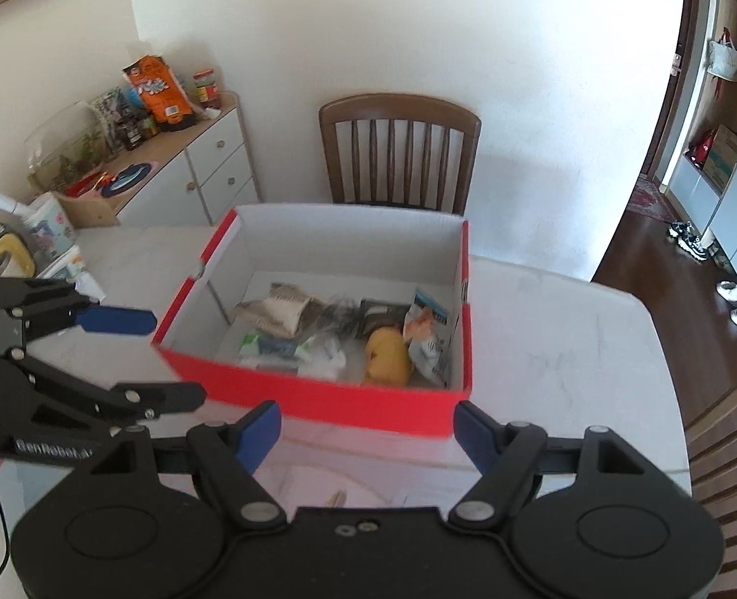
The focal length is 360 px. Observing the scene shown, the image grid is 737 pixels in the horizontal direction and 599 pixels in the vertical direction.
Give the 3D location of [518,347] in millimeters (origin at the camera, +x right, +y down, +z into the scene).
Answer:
(175, 54, 398)

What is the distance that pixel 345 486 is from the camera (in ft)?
1.005

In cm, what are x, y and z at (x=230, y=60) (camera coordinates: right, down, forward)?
(-42.1, -74.1, 88.3)

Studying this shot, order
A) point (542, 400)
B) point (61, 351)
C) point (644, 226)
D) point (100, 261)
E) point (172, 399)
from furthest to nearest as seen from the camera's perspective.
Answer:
point (644, 226) > point (100, 261) > point (61, 351) > point (542, 400) > point (172, 399)

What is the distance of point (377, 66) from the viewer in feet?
2.820

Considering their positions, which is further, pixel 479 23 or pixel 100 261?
pixel 479 23

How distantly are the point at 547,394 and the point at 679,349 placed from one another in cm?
157.2

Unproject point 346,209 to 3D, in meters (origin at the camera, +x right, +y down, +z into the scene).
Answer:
(-0.025, -0.101, 0.399)

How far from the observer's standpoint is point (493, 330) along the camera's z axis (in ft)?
1.364

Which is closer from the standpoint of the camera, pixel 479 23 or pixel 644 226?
pixel 479 23

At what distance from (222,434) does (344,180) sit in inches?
43.83

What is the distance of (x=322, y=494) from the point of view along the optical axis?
301 millimetres

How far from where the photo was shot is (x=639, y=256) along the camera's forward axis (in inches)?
65.35

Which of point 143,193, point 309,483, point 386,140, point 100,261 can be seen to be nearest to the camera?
point 309,483

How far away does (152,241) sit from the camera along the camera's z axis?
564 mm

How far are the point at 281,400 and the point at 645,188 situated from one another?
9.722 feet

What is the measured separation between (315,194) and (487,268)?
893 mm

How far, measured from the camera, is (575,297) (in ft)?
1.456

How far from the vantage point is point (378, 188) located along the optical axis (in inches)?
44.57

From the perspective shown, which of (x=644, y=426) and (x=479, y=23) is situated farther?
(x=479, y=23)

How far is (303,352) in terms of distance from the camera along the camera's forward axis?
344mm

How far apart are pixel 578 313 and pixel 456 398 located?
28.3cm

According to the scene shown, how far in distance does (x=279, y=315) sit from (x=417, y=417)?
0.594 feet
